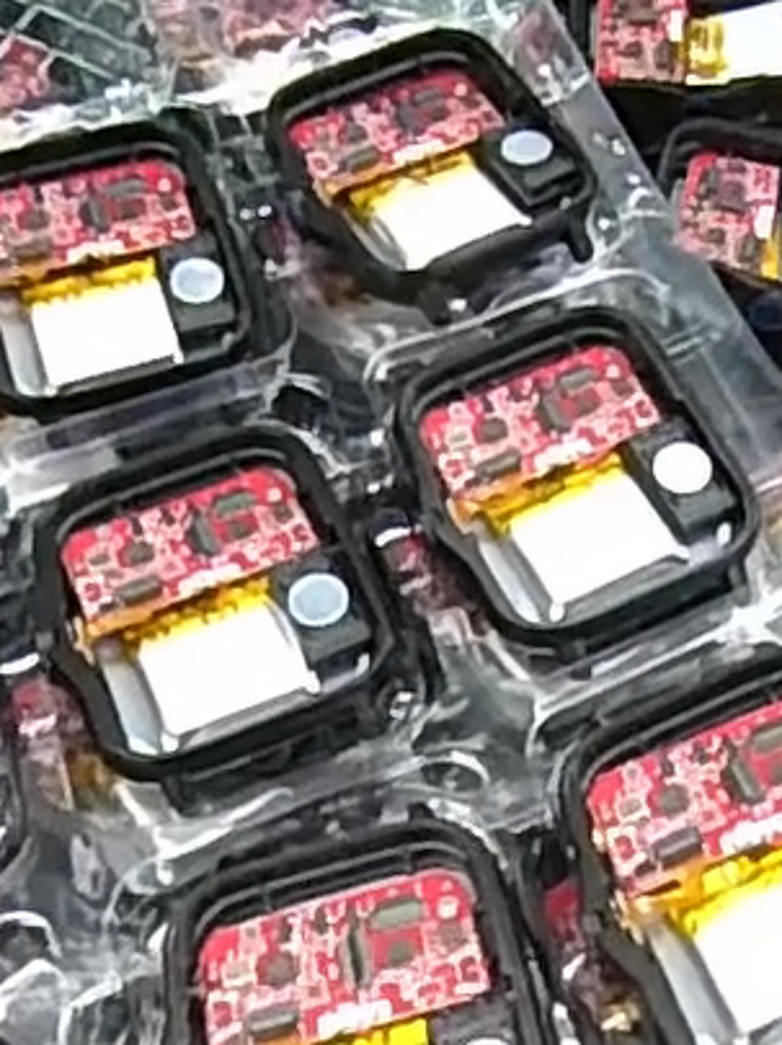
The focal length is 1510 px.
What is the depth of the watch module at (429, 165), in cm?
21.7
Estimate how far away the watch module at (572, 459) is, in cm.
19.4
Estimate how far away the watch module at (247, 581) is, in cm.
18.5
